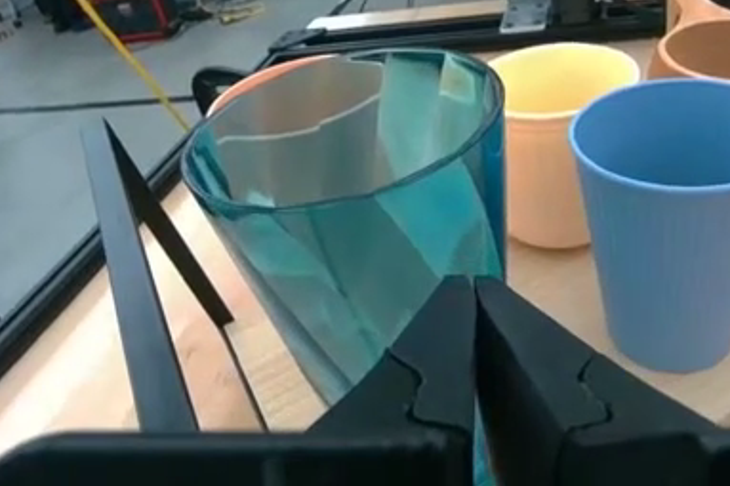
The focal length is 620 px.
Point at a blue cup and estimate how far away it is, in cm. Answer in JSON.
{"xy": [689, 145], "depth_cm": 25.9}
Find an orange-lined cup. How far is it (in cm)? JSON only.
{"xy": [557, 77], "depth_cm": 35.1}
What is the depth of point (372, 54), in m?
0.205
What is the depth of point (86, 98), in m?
3.362
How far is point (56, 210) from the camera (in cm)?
236.0
